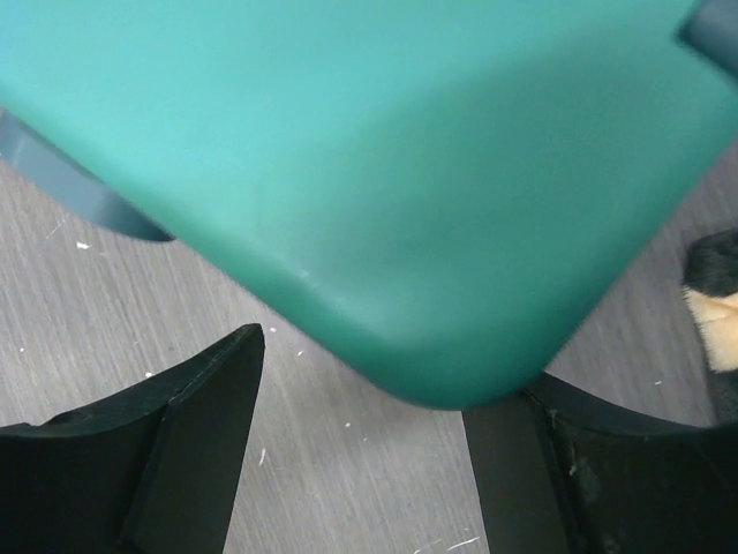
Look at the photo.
Would you say the spot at pixel x=66, y=269 or the spot at pixel x=111, y=115 is farther from the camera? Format: JSON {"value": "spot at pixel x=66, y=269"}
Would you say the spot at pixel x=220, y=296 or the spot at pixel x=261, y=35 is farther from the camera? Format: JSON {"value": "spot at pixel x=220, y=296"}
How far does the camera sit from the spot at pixel x=390, y=261, in inches? Format: JSON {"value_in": 2.8}
Does the spot at pixel x=148, y=178 sit beyond the 1.3 inches mark from the camera? Format: JSON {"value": true}
